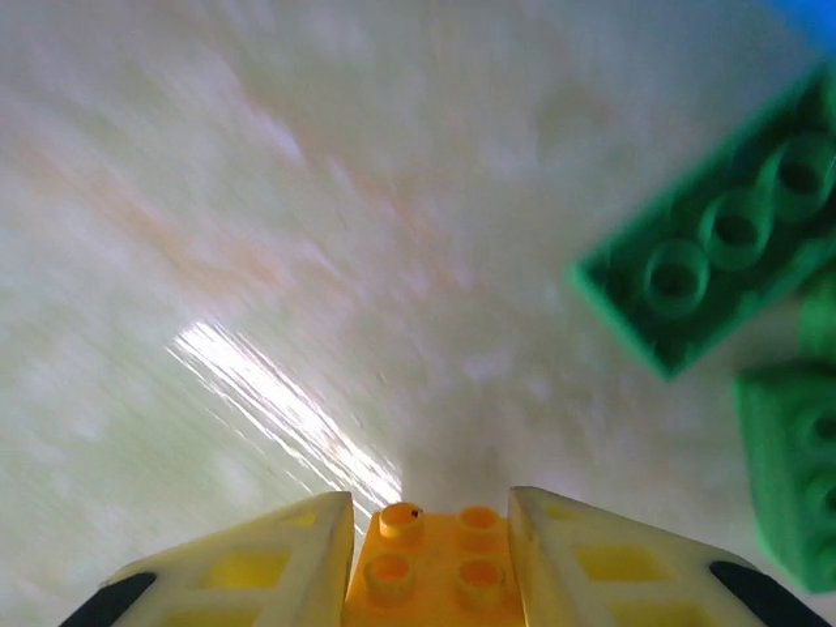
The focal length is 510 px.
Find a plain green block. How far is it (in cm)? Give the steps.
Pixel: (745, 229)
Edge pixels: (698, 168), (794, 287)
Span in the image = √((794 − 698)² + (287 − 168)²) = 153 px
True span ≈ 3.2 cm
Distance = focal length × true span ÷ span in the image = 510 × 3.2 ÷ 153 = 10.7 cm
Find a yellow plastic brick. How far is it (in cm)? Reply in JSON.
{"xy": [431, 568], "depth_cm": 8.4}
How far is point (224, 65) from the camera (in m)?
0.134
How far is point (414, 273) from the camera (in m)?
0.135
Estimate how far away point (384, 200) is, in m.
0.134
